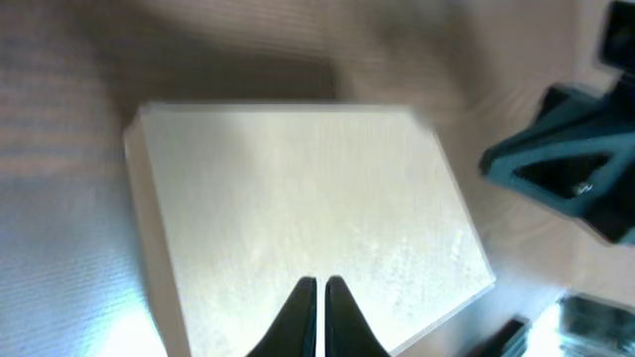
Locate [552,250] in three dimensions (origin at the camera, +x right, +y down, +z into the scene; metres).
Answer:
(0.530, 0.163, 0.728)

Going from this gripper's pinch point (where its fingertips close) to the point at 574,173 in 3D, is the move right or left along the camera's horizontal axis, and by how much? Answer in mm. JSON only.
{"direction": "right", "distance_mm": 153}

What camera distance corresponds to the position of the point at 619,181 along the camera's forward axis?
18.4 centimetres

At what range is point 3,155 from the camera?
0.180 meters

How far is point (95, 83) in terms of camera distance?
203 mm

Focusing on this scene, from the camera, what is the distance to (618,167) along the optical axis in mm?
179

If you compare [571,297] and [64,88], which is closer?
[64,88]

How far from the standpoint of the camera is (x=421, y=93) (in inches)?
15.88

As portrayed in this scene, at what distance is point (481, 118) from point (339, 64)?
29.1 centimetres

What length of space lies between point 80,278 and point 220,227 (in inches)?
3.66

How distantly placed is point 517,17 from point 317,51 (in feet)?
1.475

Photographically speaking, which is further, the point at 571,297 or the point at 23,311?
the point at 571,297

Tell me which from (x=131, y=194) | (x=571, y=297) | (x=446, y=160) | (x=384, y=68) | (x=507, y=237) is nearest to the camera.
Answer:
(x=131, y=194)

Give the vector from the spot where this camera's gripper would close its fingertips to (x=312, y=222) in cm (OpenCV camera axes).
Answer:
(-0.5, 0.0, 15.7)

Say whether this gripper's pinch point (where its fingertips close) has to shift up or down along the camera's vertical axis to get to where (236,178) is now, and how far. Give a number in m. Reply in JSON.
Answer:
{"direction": "up", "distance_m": 0.034}

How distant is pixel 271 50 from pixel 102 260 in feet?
0.670

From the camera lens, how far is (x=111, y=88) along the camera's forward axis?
0.209 m

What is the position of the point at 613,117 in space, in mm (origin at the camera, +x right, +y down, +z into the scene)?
(170, -36, 185)

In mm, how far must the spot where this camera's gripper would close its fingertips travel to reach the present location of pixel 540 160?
162

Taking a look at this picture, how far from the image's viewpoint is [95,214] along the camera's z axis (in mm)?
208

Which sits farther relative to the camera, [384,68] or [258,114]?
[384,68]

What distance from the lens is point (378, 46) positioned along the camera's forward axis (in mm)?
353

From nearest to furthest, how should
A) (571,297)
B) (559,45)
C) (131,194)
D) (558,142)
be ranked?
(558,142) < (131,194) < (559,45) < (571,297)

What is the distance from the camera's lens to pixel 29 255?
18.9 cm

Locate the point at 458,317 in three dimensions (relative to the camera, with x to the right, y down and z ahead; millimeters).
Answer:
(215, 215, 495)

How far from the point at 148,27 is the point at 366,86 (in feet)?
0.690

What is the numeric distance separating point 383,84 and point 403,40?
0.065 m
